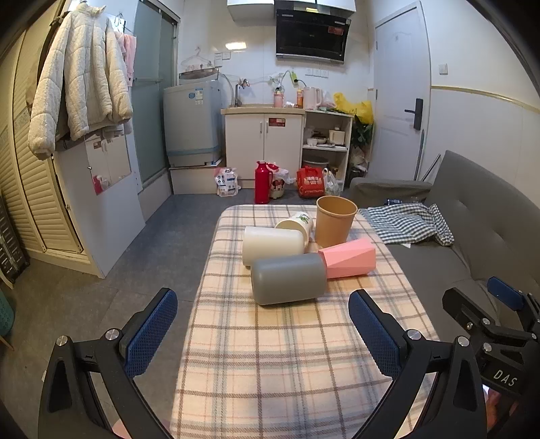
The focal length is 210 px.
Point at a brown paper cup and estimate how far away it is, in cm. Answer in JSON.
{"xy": [333, 221], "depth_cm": 38.4}
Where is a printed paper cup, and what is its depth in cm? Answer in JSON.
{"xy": [297, 223], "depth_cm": 37.9}
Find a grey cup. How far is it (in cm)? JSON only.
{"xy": [288, 283], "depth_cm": 27.6}
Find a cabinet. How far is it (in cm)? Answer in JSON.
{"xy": [263, 148], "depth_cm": 180.5}
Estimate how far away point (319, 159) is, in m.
1.95
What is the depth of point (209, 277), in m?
0.35
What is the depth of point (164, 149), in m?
1.73
